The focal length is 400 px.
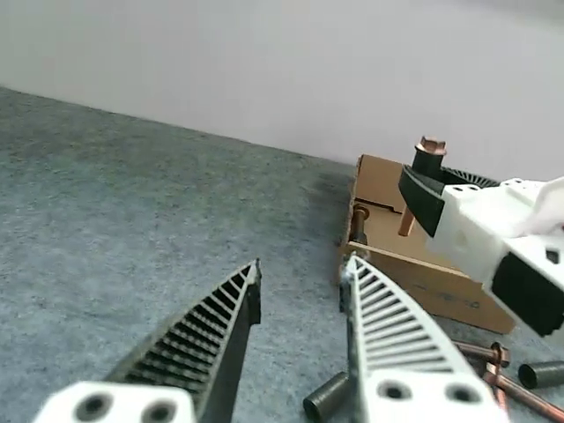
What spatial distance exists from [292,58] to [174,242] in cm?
24.8

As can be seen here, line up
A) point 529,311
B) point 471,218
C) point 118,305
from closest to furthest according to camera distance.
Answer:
point 529,311, point 471,218, point 118,305

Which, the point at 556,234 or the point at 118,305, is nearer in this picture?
the point at 556,234

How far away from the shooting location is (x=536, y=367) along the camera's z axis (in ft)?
0.98

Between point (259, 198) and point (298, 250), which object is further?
point (259, 198)

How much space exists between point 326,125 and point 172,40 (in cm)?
20.6

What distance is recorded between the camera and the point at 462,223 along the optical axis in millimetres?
203

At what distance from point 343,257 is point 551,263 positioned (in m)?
0.18

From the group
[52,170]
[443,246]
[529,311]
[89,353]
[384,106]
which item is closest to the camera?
[529,311]

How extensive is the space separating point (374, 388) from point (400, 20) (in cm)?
42.3

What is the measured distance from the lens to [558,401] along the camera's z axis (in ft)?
0.97

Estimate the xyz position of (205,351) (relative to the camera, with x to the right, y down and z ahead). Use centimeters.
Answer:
(-1.8, 3.3, 9.3)

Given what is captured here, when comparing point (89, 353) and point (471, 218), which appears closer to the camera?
point (471, 218)

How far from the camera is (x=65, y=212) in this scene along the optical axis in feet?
1.19

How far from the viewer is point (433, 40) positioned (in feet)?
1.38

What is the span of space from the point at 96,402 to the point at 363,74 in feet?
1.45

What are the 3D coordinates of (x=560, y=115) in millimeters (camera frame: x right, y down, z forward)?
(314, -106, 446)

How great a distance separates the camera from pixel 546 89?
0.43m

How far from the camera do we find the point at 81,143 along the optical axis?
0.45 meters

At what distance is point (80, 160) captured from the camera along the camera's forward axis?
0.43m

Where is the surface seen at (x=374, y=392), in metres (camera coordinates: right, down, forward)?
(0.017, 0.034, 0.074)

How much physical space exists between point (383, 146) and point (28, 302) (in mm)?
405

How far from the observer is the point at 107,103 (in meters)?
0.52
